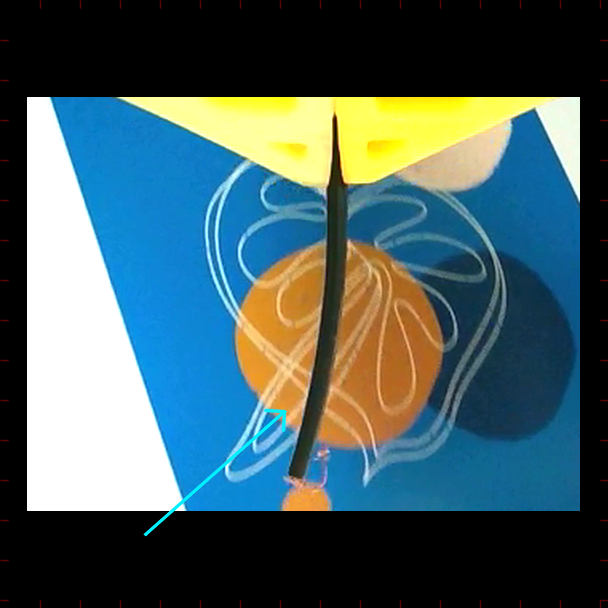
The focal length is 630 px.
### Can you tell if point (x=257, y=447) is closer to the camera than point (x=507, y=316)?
yep

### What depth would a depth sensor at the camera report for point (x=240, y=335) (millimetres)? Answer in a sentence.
Point (x=240, y=335) sits 454 millimetres from the camera.

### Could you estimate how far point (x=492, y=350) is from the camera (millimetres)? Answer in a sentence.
The z-distance from the camera to point (x=492, y=350) is 498 millimetres.

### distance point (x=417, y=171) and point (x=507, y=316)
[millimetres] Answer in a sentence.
The vector from point (x=417, y=171) to point (x=507, y=316) has a length of 145 millimetres.

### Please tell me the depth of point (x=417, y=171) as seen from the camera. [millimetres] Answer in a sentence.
Seen from the camera, point (x=417, y=171) lies at a depth of 545 millimetres.

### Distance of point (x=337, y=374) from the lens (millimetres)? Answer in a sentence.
In this image, the depth of point (x=337, y=374) is roughly 460 millimetres.

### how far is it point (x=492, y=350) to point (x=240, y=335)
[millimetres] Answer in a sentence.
Measured point to point, point (x=492, y=350) and point (x=240, y=335) are 203 millimetres apart.

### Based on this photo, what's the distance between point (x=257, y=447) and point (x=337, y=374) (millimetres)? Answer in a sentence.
The vector from point (x=257, y=447) to point (x=337, y=374) has a length of 81 millimetres.

